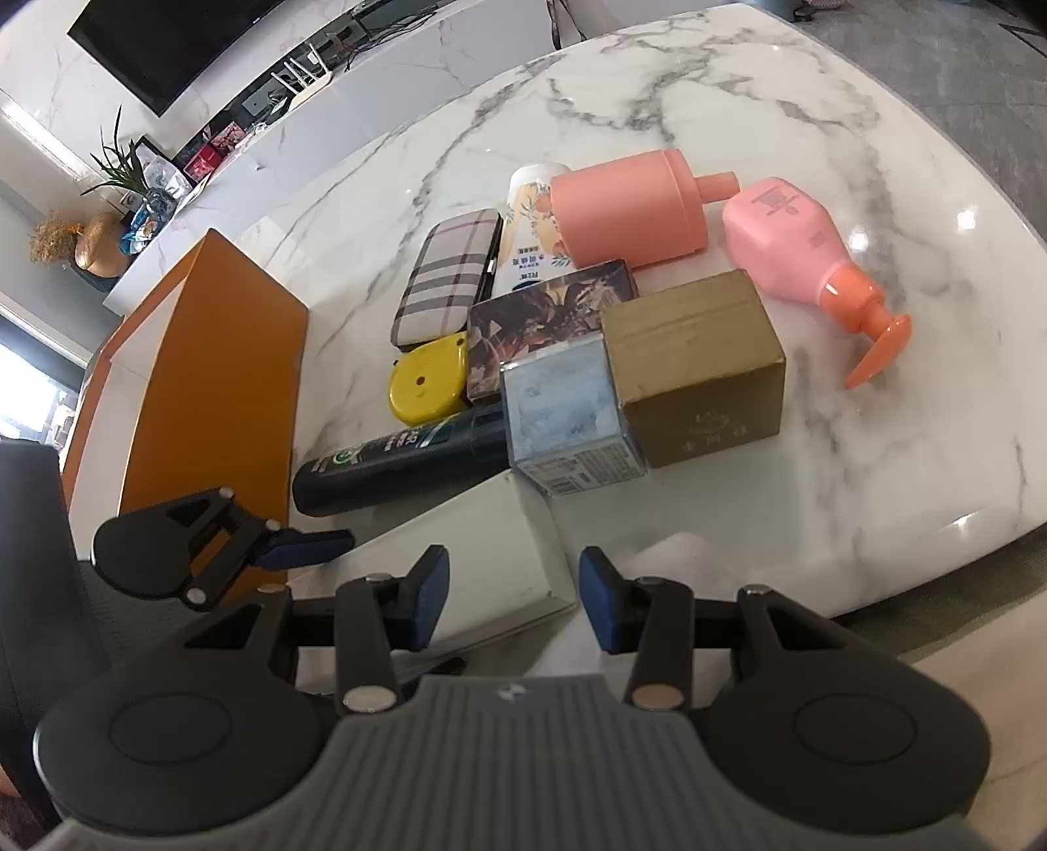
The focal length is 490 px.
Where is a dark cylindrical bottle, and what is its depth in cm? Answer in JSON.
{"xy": [459, 447], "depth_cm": 20.9}
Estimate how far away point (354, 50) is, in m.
1.296
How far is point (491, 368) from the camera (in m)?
0.230
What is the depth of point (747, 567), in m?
0.169
